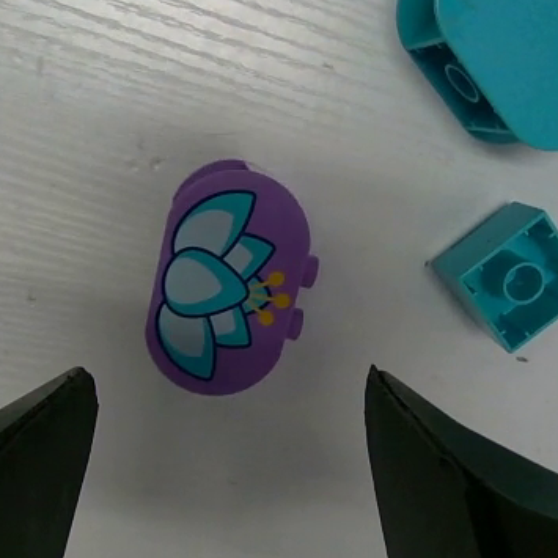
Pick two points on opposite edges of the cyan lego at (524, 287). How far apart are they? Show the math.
Physical size ≈ 3.7 cm
Edge pixels: (478, 227), (552, 323)
Apparent size = √((552 - 478)² + (323 - 227)²) = 121 px
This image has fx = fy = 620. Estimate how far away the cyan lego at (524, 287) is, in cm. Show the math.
Depth = focal length × physical size / apparent size = 620 × 3.7 / 121 = 19.0 cm
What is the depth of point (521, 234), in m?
0.184
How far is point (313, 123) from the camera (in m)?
0.183
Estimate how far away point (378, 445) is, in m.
0.136
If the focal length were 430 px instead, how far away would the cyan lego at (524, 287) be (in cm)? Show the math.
Depth = focal length × physical size / apparent size = 430 × 3.7 / 121 = 13.1 cm
